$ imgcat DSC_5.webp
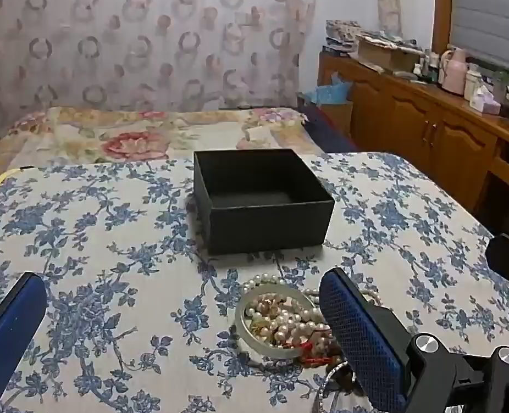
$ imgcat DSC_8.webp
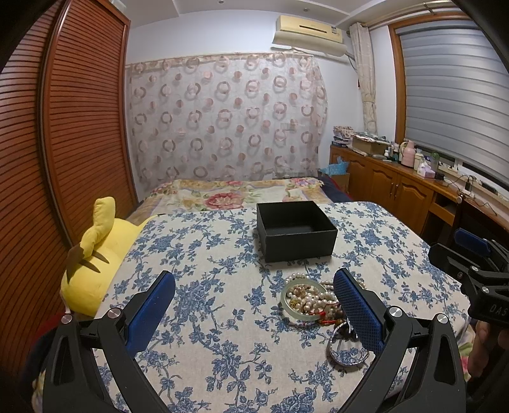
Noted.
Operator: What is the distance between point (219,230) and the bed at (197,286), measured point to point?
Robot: 16.6cm.
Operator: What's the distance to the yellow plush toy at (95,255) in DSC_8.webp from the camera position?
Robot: 44.8cm.
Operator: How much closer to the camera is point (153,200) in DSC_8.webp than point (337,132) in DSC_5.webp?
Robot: 22.5cm.
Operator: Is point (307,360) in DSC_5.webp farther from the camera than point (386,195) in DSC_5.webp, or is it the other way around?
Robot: Point (386,195) in DSC_5.webp.
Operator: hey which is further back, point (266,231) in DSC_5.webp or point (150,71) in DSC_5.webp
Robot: Point (150,71) in DSC_5.webp.
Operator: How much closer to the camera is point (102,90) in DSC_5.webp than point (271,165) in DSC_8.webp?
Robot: 32.5cm.
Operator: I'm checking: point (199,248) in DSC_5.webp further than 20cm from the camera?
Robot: Yes.
